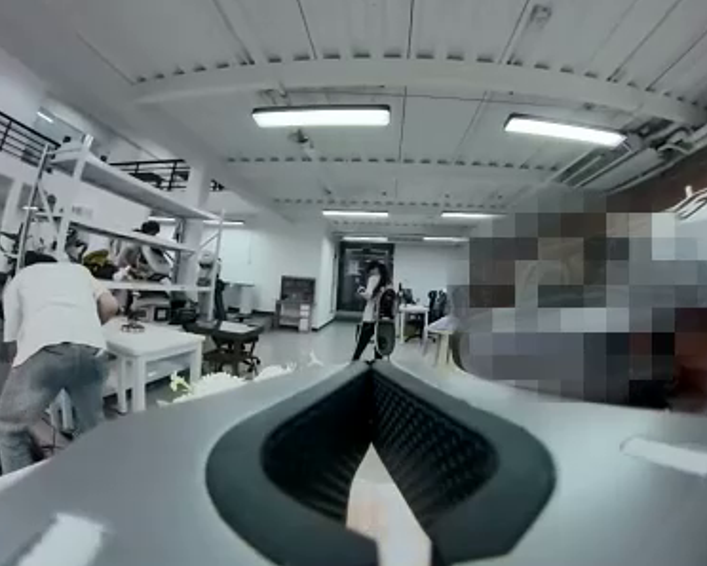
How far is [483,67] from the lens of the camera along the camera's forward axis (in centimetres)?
165.7

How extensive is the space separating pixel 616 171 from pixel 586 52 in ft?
8.348

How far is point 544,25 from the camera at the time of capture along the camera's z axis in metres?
1.191

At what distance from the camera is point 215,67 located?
6.251 ft

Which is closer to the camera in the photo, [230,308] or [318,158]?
[318,158]

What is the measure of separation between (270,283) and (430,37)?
14.080ft

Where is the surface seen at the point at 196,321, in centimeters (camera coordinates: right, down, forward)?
(-170.0, 46.7, 300.9)

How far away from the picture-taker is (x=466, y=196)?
433.2 cm

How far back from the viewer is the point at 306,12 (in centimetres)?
136.4

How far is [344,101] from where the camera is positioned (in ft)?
7.848

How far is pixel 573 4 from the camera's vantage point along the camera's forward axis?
96.5 cm

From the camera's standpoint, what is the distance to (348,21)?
1434mm

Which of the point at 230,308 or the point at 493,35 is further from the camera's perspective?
the point at 230,308

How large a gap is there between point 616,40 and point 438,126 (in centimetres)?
187.0

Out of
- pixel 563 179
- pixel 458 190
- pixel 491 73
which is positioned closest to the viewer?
pixel 491 73

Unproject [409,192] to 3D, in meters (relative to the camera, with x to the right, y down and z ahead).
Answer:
(0.892, -1.426, 4.359)

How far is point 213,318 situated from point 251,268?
4.769 feet
